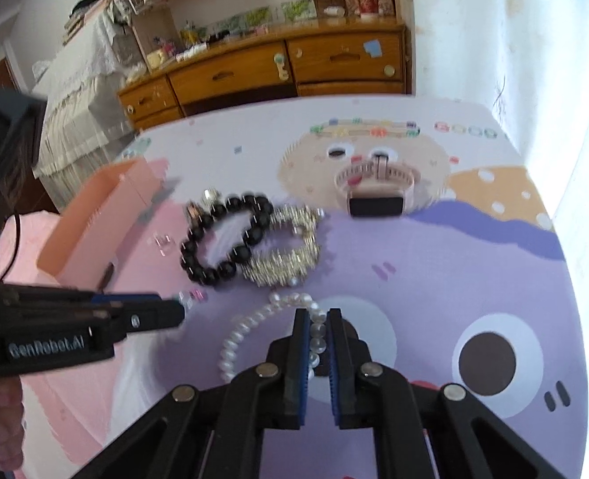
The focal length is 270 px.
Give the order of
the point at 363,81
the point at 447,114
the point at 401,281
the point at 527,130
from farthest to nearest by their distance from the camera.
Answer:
1. the point at 363,81
2. the point at 447,114
3. the point at 527,130
4. the point at 401,281

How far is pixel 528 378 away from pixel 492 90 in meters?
0.36

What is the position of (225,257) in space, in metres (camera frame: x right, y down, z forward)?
(-0.056, 0.015, 0.216)

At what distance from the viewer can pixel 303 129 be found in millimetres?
323

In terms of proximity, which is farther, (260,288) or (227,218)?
(227,218)

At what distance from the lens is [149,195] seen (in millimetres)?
305

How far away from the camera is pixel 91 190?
32.2 cm

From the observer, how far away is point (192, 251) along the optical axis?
0.720 feet

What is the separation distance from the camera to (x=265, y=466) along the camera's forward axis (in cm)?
11.3

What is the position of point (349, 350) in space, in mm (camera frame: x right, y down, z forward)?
(19, 39, 89)

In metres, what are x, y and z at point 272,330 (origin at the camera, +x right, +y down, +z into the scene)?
(-0.015, 0.058, 0.167)

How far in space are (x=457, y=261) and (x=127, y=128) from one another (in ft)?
4.84

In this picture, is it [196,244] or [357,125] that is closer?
[196,244]

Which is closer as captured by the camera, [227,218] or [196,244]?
[196,244]

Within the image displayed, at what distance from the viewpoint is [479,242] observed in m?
0.17

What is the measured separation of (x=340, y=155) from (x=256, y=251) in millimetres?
136

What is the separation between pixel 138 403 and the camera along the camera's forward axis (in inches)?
5.89

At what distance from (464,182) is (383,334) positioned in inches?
6.34

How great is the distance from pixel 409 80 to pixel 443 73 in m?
0.38

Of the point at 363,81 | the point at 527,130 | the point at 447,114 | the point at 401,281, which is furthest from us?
the point at 363,81

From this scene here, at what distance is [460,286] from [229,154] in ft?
0.95

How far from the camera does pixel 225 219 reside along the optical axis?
0.25 metres

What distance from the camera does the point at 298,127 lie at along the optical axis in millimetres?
328
